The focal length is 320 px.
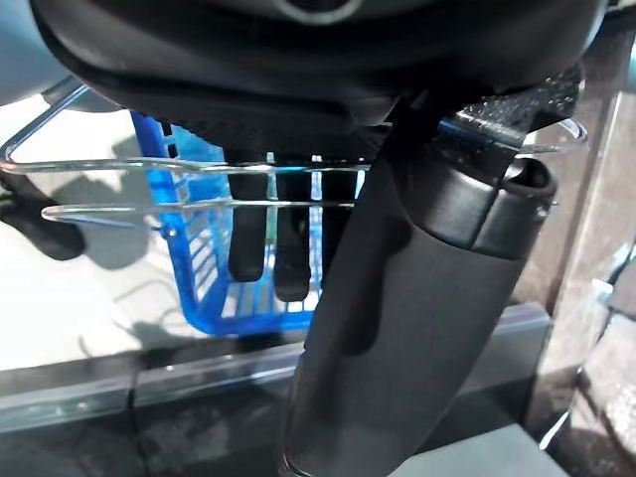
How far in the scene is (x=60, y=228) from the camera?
0.516 m

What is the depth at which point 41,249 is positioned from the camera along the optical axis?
1.722ft

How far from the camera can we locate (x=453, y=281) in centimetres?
6.5

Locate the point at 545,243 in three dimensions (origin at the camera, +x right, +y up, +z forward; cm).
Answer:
(54.0, -2.7, 80.7)

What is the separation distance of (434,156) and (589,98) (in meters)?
0.841

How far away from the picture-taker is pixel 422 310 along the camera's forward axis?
0.067m

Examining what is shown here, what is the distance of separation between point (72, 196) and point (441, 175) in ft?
2.159

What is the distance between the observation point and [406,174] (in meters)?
0.062

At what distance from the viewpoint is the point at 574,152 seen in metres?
0.710

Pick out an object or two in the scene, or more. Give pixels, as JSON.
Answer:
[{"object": "wire handle", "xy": [111, 165]}]

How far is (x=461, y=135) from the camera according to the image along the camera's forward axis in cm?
6.0

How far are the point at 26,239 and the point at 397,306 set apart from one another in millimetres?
696

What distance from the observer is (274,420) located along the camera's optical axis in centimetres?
61.5

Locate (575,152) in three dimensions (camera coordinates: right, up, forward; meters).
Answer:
(0.541, 0.176, 0.708)

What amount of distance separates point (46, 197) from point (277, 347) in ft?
1.515
